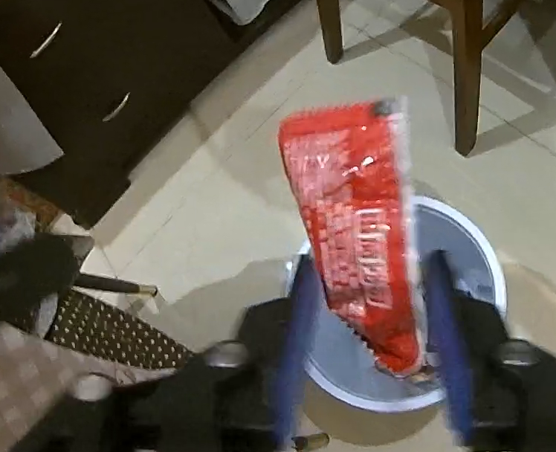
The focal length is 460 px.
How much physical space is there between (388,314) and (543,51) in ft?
2.896

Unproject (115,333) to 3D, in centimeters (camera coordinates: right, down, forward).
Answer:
(-17.5, 11.7, 45.8)

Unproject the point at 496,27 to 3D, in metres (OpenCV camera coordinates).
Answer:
(0.316, -0.289, 0.569)

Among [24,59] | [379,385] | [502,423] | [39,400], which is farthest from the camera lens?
[24,59]

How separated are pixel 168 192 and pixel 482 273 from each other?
72.7cm

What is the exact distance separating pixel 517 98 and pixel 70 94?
0.882 m

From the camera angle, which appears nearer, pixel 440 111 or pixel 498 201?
pixel 498 201

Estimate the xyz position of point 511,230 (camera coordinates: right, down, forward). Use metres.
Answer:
(0.379, 0.017, 0.681)

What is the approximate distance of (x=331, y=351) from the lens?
59.8 centimetres

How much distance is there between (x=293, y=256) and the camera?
84.0 cm

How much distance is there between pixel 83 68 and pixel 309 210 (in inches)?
34.16

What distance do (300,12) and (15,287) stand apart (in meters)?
1.089

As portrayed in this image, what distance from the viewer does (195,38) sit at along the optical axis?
0.929 metres

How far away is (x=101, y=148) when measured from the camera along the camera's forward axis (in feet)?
3.205

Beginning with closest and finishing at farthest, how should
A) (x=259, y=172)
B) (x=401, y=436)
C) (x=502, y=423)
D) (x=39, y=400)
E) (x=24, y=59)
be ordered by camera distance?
(x=502, y=423)
(x=39, y=400)
(x=401, y=436)
(x=24, y=59)
(x=259, y=172)

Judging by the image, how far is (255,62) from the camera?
1042 millimetres

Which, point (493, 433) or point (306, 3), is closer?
point (493, 433)

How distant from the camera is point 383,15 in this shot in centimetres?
93.9

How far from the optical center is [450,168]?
762 millimetres

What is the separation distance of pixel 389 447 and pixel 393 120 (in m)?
0.694

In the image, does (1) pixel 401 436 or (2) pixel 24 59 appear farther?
(2) pixel 24 59

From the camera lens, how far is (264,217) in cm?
89.1

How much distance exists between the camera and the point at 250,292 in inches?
33.63
